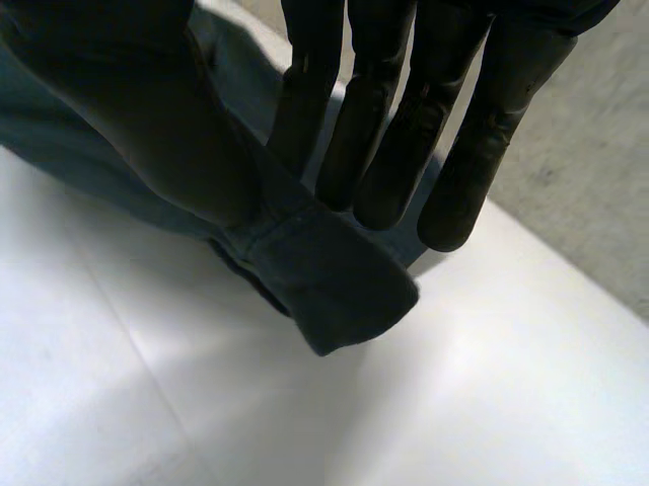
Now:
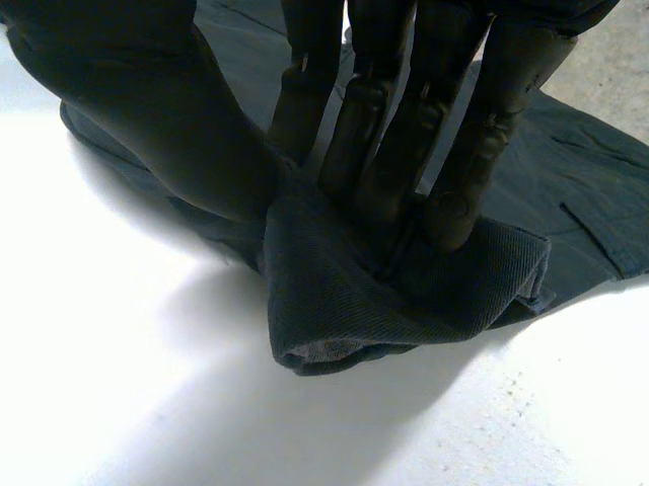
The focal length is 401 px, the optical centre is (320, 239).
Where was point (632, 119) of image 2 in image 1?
[504, 179]
